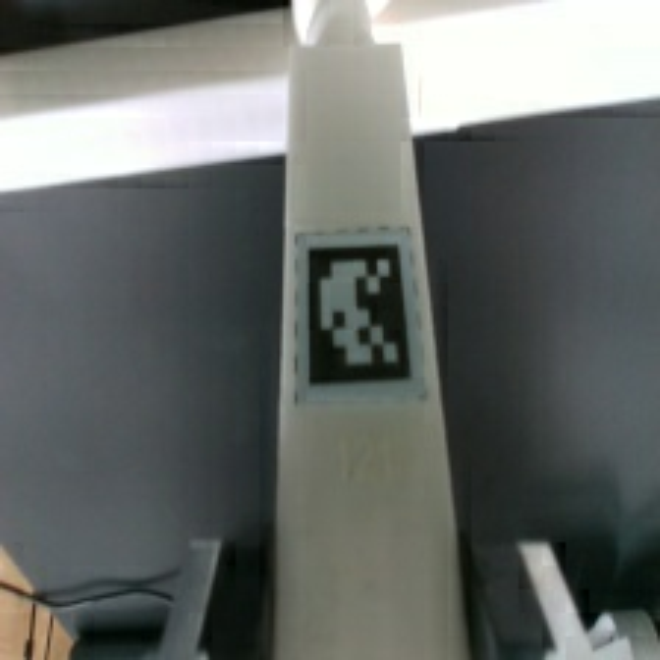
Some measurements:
1. What's the distance to pixel (101,614) from the camera position, in meters?
Around 0.461 meters
2. Now determine: pixel (576,257) or pixel (172,54), which is farther from the camera?
Pixel (576,257)
3. Can you tell me which is farther away, pixel (13,72) or pixel (472,278)?
Pixel (472,278)
4. Which object, pixel (198,66) or pixel (45,384), has more distance to the camera?
Pixel (45,384)
5. Any idea how far pixel (472,278) is from pixel (576,257), in meters?
Around 0.056 meters
6. Kindly provide the distance between pixel (45,384) and pixel (172,54). (Unit: meters)
Around 0.191 meters
